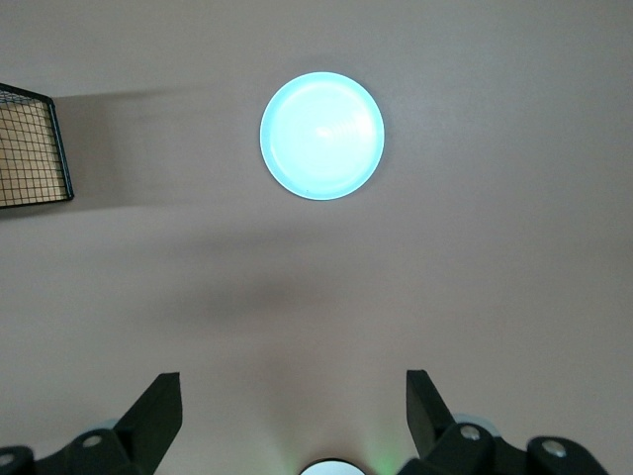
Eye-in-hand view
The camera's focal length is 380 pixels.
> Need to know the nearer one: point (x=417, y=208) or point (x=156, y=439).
Point (x=156, y=439)
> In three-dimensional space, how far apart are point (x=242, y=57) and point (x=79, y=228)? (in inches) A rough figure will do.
~15 inches
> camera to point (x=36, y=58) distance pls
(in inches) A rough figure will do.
~22 inches
